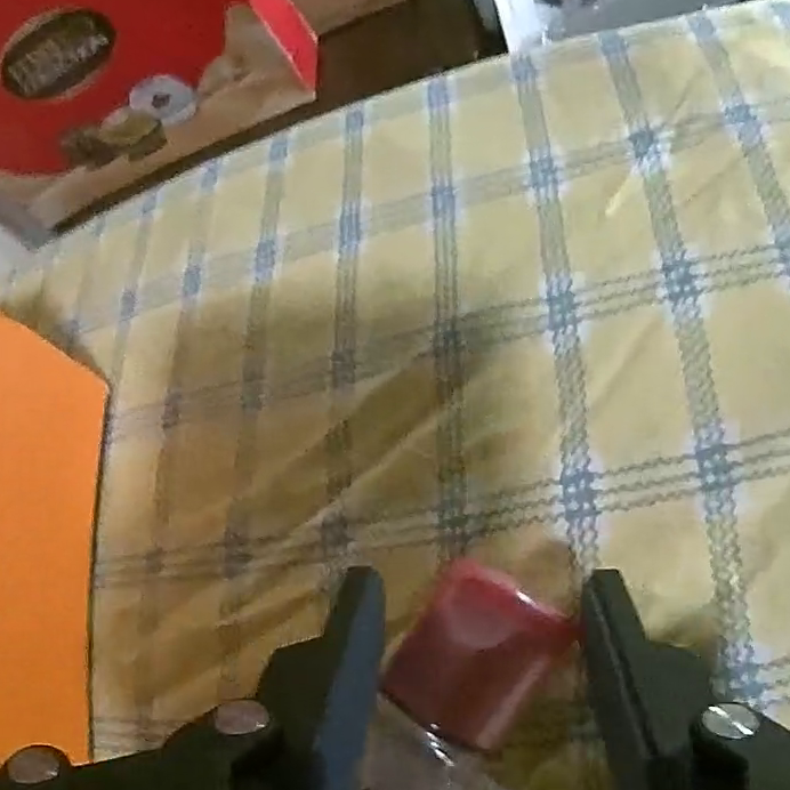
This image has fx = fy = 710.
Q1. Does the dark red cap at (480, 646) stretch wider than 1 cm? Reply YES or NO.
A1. YES

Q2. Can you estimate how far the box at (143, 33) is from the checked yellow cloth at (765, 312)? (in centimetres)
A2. 48.4 cm or so.

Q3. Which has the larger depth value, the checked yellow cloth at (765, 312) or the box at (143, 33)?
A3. The box lies farther out.

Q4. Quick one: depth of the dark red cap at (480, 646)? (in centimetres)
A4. Estimated at 11.1 cm.

